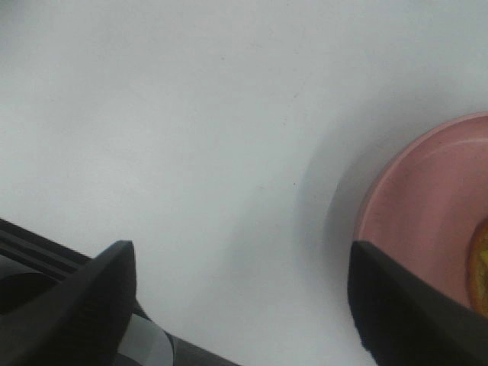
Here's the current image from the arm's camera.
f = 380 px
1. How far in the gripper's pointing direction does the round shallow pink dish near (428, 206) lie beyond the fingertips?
approximately 5.5 inches
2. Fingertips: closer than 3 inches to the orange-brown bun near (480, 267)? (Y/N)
N
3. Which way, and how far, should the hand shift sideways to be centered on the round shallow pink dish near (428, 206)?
right by 5.2 inches
